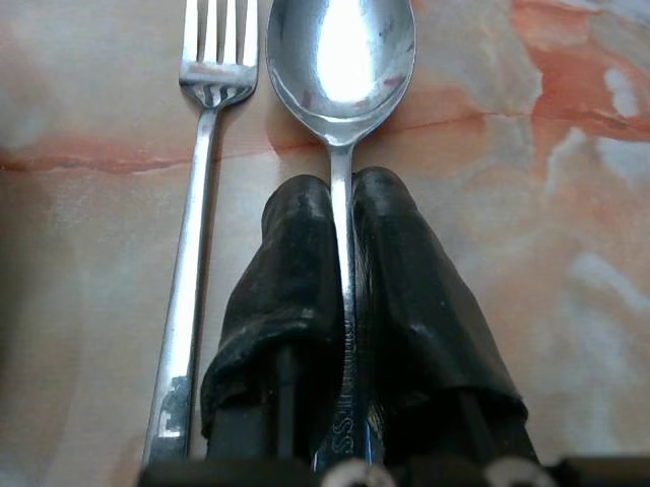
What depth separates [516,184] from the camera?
0.124 m

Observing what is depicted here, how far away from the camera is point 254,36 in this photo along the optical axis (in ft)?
0.421

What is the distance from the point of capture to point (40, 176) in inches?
4.27

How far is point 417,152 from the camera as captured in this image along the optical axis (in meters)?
0.123

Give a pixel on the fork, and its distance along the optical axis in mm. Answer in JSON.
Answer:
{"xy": [204, 152], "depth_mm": 112}

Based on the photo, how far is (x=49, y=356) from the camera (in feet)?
0.290

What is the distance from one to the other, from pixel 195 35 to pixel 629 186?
0.147m

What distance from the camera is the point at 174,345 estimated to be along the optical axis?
0.089 m

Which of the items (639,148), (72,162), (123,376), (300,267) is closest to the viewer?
(300,267)

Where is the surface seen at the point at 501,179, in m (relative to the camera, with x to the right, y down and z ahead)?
(0.055, -0.018, 0.124)

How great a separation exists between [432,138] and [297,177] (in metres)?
0.048

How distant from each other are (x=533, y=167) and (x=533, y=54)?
0.059 metres

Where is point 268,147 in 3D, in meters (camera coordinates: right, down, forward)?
(-0.014, -0.026, 0.117)

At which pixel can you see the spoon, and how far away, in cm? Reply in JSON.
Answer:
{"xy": [341, 61], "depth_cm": 11.7}

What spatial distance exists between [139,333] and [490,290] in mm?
86

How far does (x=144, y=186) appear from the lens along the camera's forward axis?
11.0 centimetres

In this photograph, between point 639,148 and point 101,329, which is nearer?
point 101,329

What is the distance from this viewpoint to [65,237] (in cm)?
10.1
